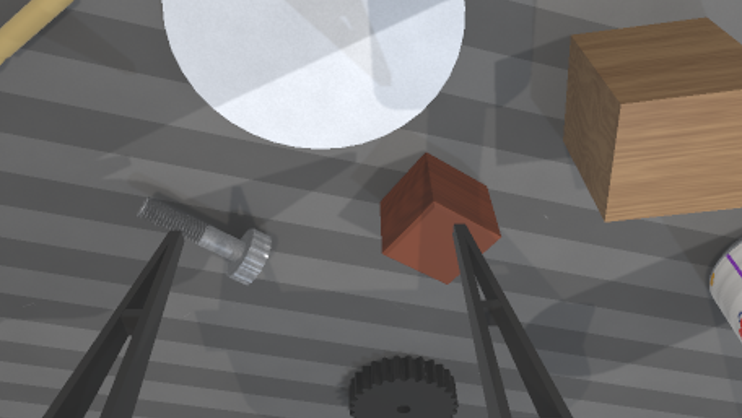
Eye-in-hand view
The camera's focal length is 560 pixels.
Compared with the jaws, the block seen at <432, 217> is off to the right.
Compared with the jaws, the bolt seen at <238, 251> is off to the left.
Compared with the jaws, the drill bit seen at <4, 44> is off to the left.
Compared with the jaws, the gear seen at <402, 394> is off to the right.
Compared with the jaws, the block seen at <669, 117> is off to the right.
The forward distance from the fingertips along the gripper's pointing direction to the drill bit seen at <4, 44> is 4 cm.
